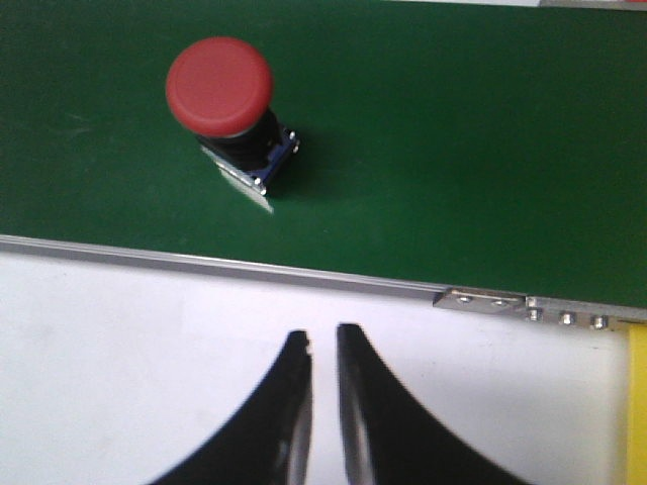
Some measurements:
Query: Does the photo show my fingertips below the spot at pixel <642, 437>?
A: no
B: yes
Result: A
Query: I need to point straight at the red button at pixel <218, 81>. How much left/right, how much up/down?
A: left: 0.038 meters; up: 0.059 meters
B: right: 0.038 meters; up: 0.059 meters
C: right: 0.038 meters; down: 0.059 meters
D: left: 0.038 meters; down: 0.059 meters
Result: A
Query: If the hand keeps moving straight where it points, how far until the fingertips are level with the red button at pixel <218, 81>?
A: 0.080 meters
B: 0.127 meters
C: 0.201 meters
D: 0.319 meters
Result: A
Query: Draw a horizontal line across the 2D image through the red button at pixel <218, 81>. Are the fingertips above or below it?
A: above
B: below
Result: B
